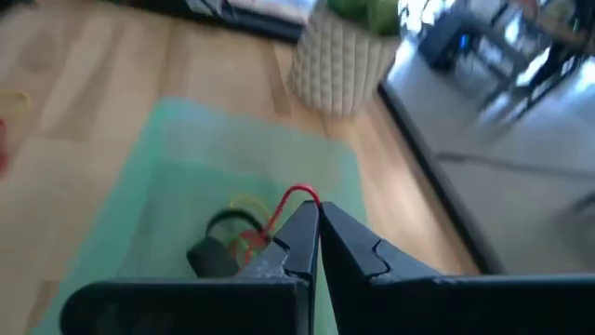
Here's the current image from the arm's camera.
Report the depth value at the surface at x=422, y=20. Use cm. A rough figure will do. 334 centimetres
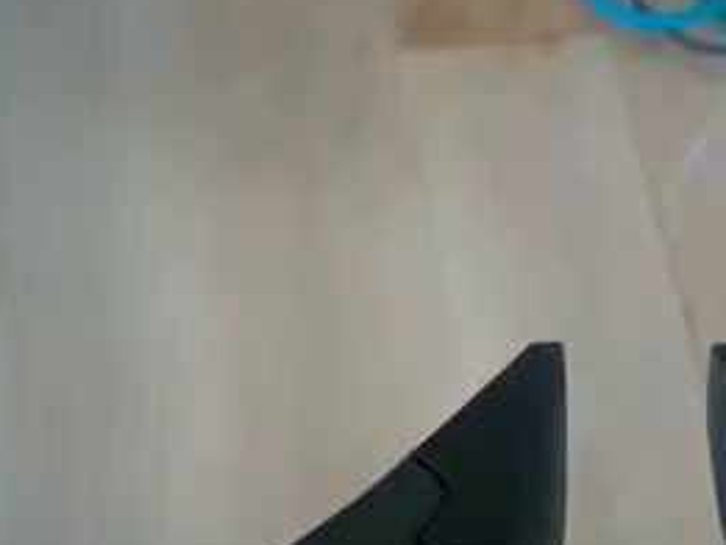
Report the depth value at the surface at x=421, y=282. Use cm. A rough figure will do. 16 centimetres
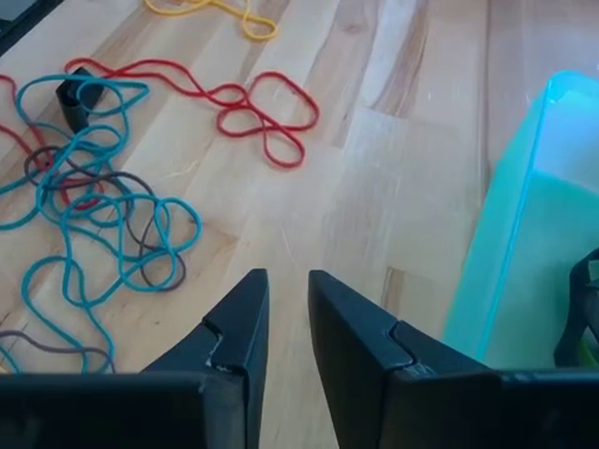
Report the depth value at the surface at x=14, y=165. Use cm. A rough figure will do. 24 centimetres
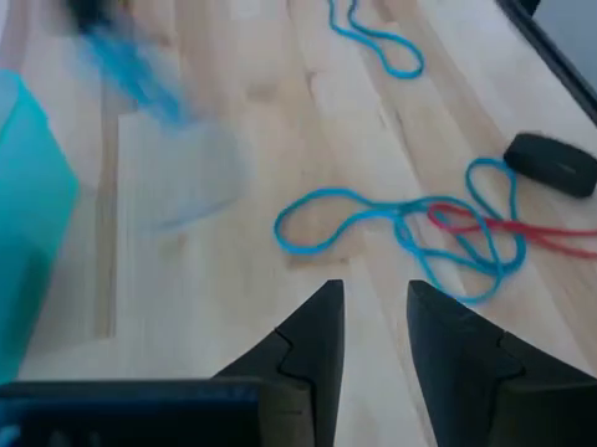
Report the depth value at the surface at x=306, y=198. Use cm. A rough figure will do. 24 centimetres
